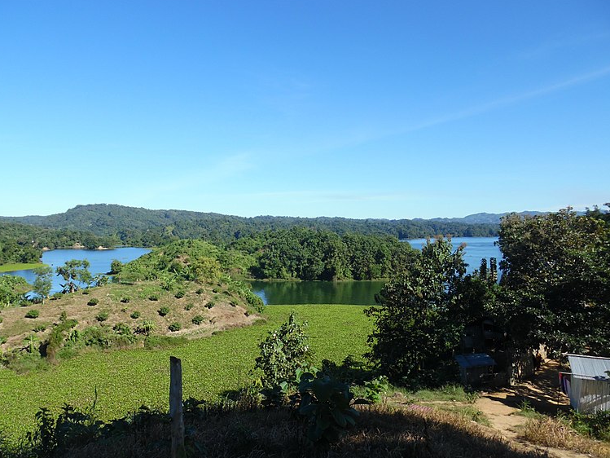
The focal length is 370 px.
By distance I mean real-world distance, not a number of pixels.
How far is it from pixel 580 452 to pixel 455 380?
6512mm

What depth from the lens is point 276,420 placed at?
596cm

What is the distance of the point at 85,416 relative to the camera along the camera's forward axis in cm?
603

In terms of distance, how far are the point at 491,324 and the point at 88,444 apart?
13.4m

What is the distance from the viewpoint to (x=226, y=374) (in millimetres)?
18847

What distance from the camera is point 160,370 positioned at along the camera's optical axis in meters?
20.1

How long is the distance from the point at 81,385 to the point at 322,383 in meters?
18.0

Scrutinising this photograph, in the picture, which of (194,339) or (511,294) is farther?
(194,339)

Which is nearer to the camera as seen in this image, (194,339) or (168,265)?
(194,339)

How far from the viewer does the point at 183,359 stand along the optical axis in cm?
2210

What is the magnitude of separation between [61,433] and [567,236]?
1631 cm

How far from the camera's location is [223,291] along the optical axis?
36.5 meters

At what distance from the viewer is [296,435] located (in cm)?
508

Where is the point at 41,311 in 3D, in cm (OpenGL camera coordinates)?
(-1835, -580, -2566)

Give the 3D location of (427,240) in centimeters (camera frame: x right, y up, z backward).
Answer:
(443, -45, -1342)

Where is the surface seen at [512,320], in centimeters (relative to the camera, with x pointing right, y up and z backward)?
(616, -273, -1100)

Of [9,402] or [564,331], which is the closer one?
[564,331]

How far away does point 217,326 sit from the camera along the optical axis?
30381 millimetres

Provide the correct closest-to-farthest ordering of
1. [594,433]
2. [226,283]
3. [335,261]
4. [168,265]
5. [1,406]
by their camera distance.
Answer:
[594,433], [1,406], [226,283], [168,265], [335,261]

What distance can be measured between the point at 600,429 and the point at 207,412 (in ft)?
26.0

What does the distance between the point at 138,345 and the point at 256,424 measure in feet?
75.3

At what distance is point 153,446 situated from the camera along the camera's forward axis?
4.55m

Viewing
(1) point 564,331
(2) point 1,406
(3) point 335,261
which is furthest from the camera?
(3) point 335,261
